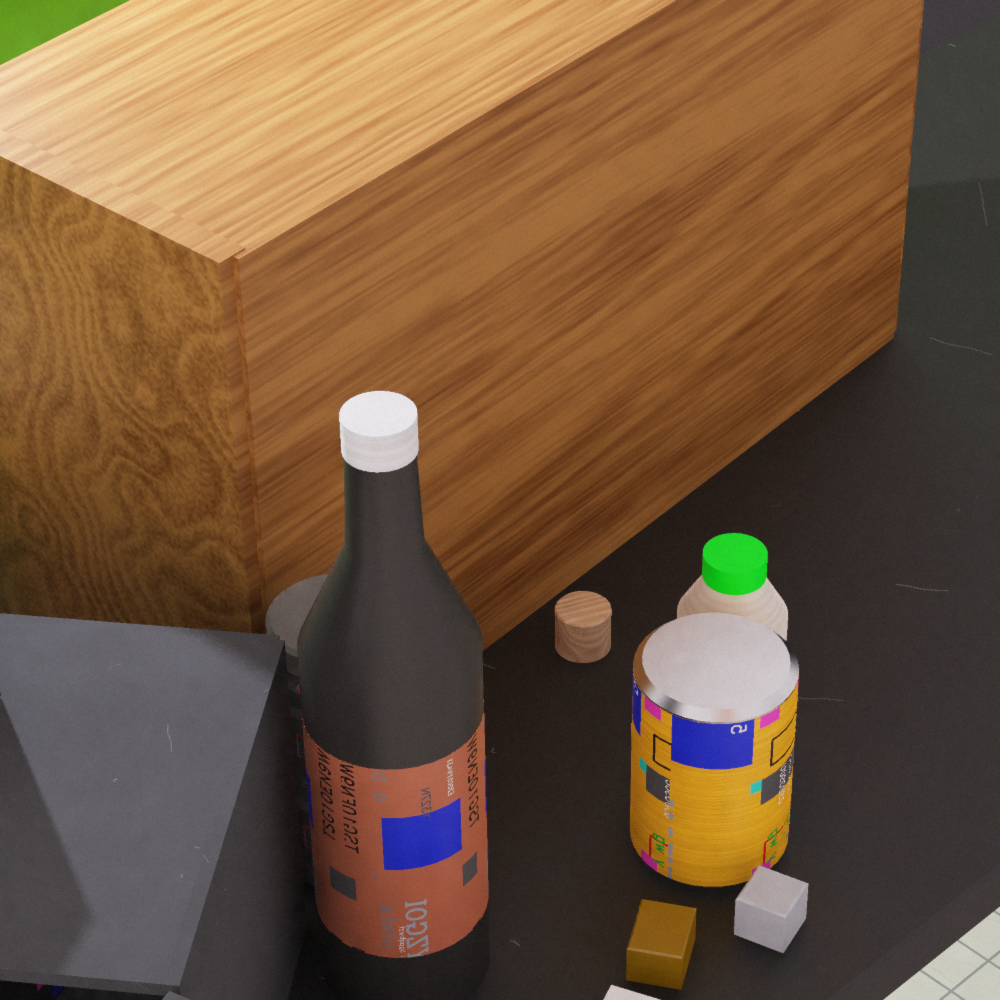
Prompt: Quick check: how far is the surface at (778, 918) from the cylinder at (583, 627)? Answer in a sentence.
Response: A straight line from the surface at (778, 918) to the cylinder at (583, 627) would be 0.22 meters long.

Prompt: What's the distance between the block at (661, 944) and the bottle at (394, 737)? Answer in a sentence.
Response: Taking depth into account, the block at (661, 944) and the bottle at (394, 737) are 0.19 meters apart.

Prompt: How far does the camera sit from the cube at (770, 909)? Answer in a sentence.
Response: The cube at (770, 909) appears at a camera distance of 1.27 meters.

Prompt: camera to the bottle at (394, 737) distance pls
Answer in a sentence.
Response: The z-distance from the camera to the bottle at (394, 737) is 1.15 meters.

